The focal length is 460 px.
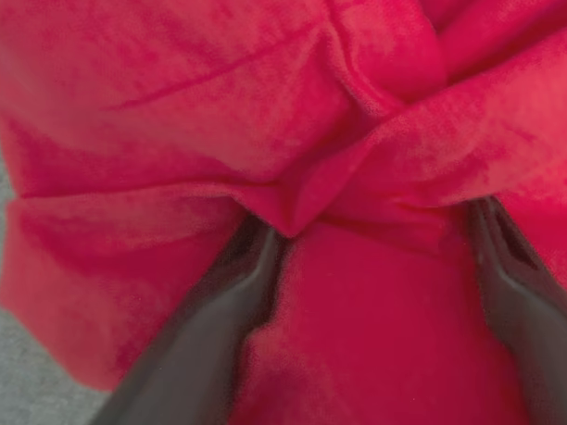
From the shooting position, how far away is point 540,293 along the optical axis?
0.07m

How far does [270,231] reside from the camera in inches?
3.62

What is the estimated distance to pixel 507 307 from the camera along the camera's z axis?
0.08 metres

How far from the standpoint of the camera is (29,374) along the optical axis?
11.2 cm

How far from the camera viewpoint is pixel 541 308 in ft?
0.23

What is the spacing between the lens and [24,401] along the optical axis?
11.4 centimetres

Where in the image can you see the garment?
(188, 76)

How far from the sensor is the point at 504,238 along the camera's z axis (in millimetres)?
85
